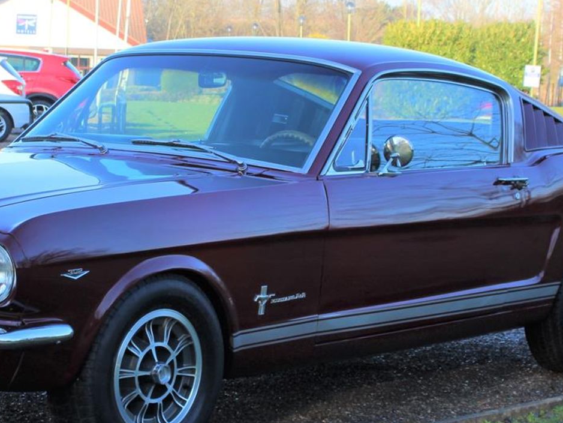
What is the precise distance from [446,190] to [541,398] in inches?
45.3

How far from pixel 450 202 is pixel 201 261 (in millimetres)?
1587

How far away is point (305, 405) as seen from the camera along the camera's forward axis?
6.01 metres

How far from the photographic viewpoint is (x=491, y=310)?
6386 millimetres

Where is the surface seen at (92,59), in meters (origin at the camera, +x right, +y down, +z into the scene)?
(-9.37, -7.52, 65.28)

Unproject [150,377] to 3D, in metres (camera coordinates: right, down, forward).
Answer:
(-0.48, 0.61, 4.82)

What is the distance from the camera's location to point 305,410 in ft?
19.4

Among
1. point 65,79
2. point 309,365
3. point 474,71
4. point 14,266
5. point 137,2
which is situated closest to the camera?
point 14,266

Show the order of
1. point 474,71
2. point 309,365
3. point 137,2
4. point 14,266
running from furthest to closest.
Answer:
1. point 137,2
2. point 474,71
3. point 309,365
4. point 14,266

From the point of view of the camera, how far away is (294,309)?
531 centimetres

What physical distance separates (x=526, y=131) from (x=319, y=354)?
2019 mm

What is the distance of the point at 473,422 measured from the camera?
5.64 metres

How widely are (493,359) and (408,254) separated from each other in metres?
1.79

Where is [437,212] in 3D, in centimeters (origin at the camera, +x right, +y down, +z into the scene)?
(69, 0, 595)

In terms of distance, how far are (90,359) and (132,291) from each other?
284 mm

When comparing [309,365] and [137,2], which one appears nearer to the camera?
[309,365]

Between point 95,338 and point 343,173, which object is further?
point 343,173

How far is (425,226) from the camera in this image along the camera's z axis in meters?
5.89

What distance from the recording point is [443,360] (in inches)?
285

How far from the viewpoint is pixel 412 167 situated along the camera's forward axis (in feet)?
19.8

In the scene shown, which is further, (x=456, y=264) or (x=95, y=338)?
(x=456, y=264)

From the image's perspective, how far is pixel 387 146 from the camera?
18.9 ft

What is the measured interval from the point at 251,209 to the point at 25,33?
66.9 metres
